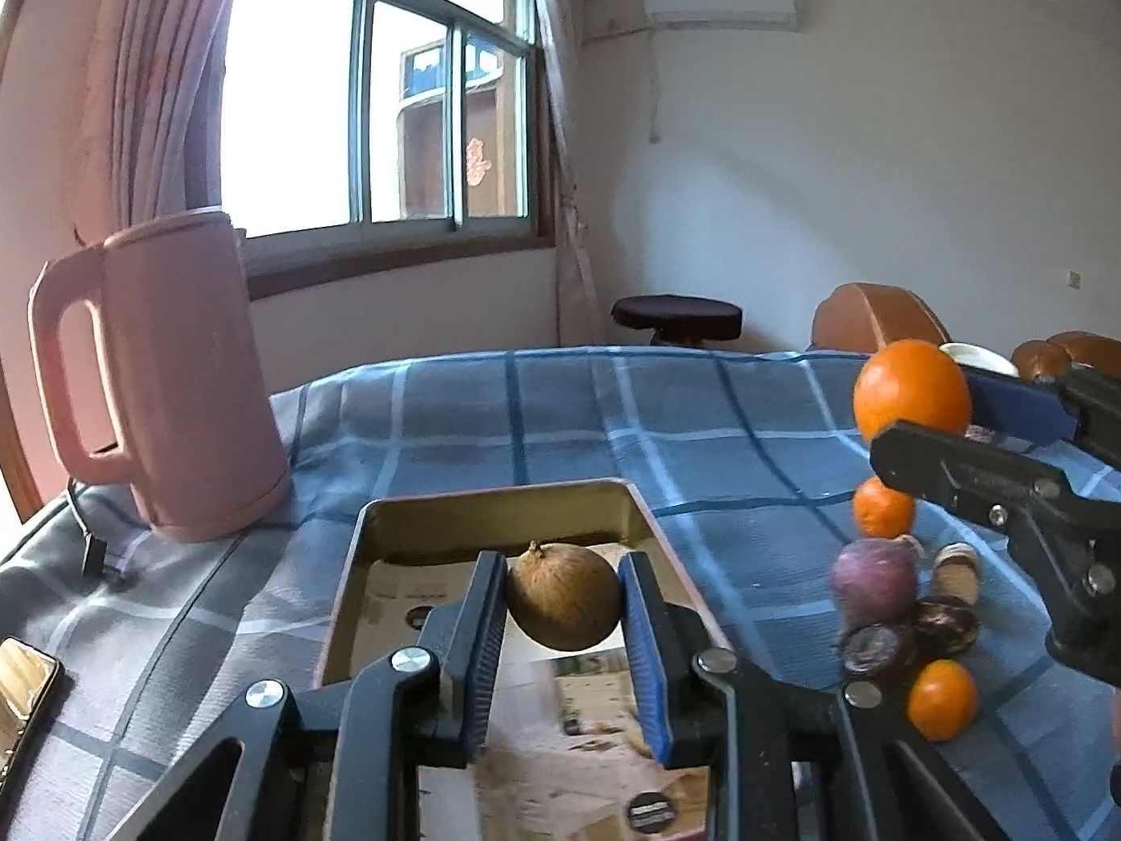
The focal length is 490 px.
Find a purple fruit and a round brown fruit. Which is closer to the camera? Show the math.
Purple fruit: at (872, 580), depth ≈ 19.5 cm
Round brown fruit: at (563, 596), depth ≈ 10.4 cm
Depths: 10.4 < 19.5
Closer: round brown fruit
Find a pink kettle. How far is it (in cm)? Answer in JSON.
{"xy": [161, 376], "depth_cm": 24.9}
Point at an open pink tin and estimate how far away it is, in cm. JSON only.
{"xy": [506, 512], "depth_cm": 27.6}
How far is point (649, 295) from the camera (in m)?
2.620
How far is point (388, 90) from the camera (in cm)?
130.5
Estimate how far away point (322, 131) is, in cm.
112.7
